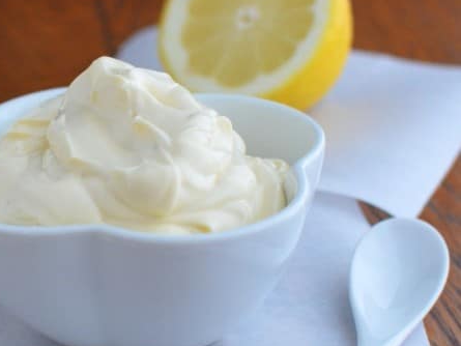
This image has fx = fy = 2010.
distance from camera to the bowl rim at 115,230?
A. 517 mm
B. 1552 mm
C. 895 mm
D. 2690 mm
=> A
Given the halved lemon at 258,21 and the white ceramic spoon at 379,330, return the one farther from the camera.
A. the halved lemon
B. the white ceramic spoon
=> A
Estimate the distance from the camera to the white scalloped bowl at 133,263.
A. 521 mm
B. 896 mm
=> A
